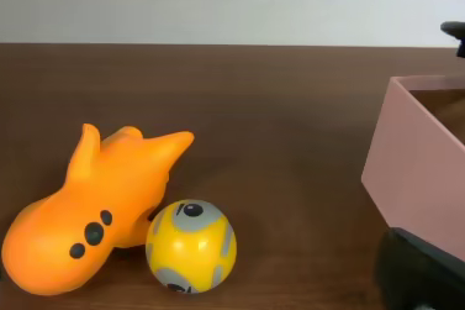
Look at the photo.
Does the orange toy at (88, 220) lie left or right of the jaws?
Left.
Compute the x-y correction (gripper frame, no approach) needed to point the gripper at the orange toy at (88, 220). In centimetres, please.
Left 6.3 cm; down 9.9 cm.
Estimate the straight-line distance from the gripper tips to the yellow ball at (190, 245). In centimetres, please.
14.6 cm.
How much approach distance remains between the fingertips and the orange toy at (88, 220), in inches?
4.8 in.
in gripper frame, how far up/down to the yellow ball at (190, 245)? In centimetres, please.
Down 10.2 cm.
